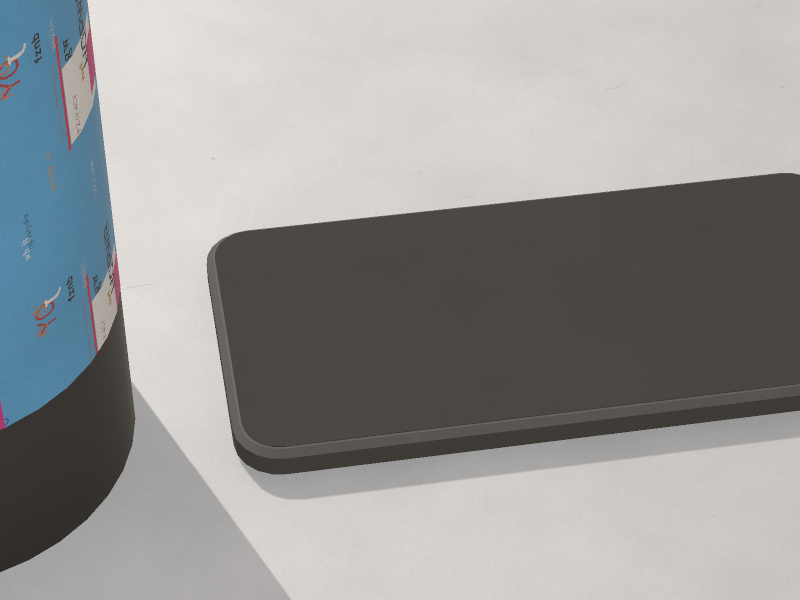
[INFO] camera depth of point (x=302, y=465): 43.4 centimeters
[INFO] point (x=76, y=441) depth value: 41.1 centimeters
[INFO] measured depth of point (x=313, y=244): 47.8 centimeters
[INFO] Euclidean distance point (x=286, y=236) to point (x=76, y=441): 9.0 centimeters
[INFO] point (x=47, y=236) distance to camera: 37.3 centimeters
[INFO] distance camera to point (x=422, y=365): 45.0 centimeters
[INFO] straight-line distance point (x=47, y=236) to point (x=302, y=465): 8.8 centimeters
